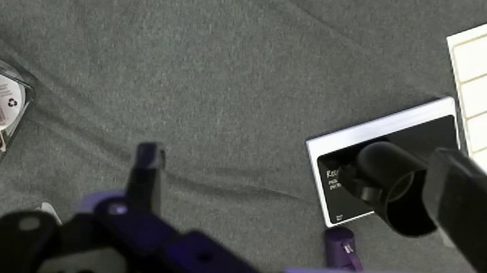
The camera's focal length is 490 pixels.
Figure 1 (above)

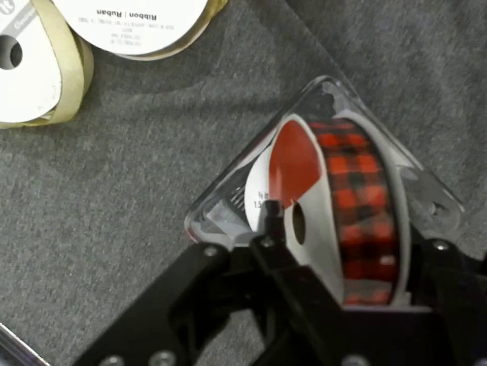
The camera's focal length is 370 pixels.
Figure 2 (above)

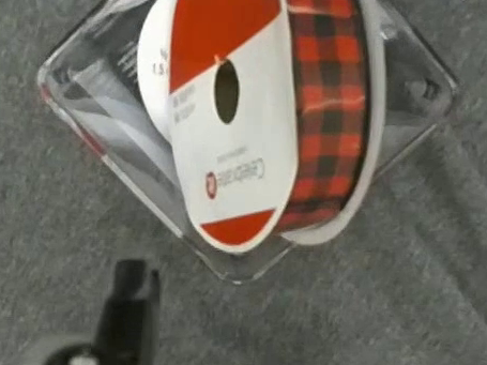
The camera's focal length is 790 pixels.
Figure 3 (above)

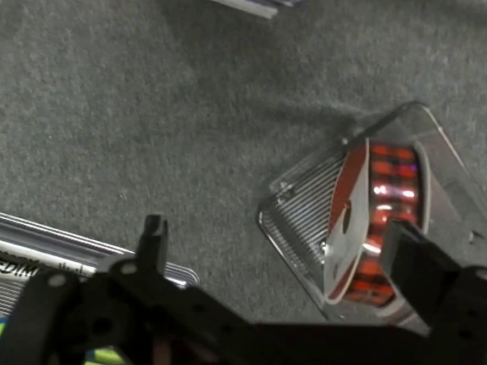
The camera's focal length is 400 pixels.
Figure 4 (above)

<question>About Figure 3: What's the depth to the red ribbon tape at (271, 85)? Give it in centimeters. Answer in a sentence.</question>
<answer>The red ribbon tape at (271, 85) is at a depth of 20.9 cm.</answer>
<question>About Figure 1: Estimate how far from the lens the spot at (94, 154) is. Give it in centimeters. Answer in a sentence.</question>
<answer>The spot at (94, 154) is at a depth of 57.6 cm.</answer>
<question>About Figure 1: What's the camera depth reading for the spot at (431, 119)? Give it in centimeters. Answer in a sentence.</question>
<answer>Along the camera's viewing axis, the spot at (431, 119) is 63.9 cm out.</answer>
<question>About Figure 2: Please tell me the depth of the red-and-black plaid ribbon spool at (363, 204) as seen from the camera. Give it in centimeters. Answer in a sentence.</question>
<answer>In camera coordinates, the red-and-black plaid ribbon spool at (363, 204) has a depth of 14.1 cm.</answer>
